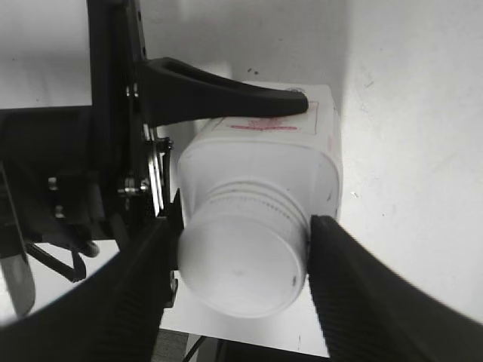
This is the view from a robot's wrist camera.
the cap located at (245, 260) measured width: 38 mm
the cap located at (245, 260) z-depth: 109 mm
